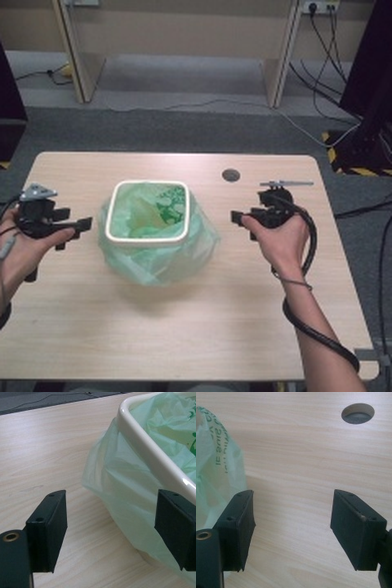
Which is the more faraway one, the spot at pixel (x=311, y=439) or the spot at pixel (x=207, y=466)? The spot at pixel (x=311, y=439).
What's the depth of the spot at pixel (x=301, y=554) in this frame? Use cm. Approximately 21.3 cm.
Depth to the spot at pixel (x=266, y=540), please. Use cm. Approximately 22.8 cm.
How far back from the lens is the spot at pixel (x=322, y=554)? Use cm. Approximately 20.9 cm.
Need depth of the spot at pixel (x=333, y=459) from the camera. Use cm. Approximately 26.8 cm.
